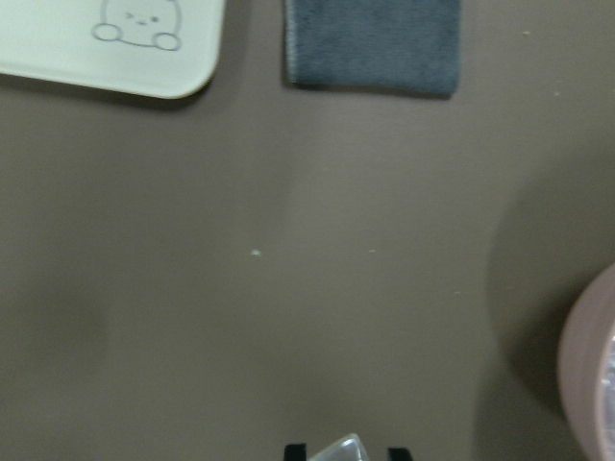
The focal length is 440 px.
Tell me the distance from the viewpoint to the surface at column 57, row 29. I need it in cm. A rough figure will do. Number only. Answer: 31
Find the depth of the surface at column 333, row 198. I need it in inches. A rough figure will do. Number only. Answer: 13
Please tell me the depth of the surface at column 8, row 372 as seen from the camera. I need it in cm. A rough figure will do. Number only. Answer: 31
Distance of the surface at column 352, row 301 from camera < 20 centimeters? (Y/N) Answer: N
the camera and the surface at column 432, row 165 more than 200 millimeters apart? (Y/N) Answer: Y
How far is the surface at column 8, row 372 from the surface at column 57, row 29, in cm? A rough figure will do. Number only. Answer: 24
